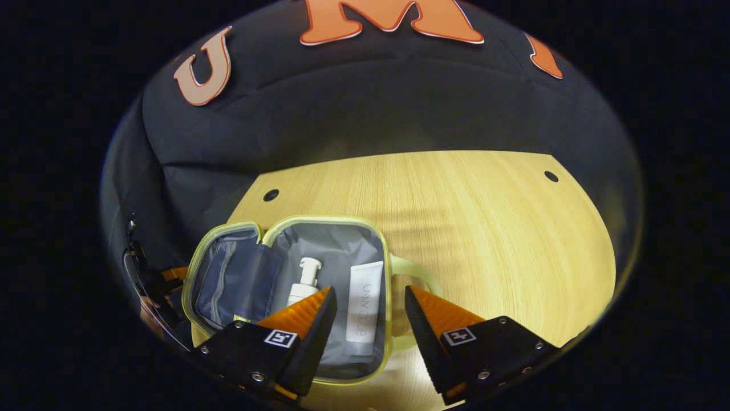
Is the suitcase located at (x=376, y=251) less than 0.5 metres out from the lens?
Yes
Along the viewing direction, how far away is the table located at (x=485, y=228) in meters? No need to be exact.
~0.29 metres
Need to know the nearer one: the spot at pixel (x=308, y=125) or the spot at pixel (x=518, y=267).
The spot at pixel (x=518, y=267)
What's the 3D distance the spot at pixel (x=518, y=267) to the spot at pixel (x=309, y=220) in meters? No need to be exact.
~0.37 metres
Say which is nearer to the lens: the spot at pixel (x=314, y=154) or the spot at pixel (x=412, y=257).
The spot at pixel (x=412, y=257)
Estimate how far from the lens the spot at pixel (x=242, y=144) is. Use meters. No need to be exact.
~0.40 metres
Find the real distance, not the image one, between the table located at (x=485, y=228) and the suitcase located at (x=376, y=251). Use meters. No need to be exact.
~0.21 metres
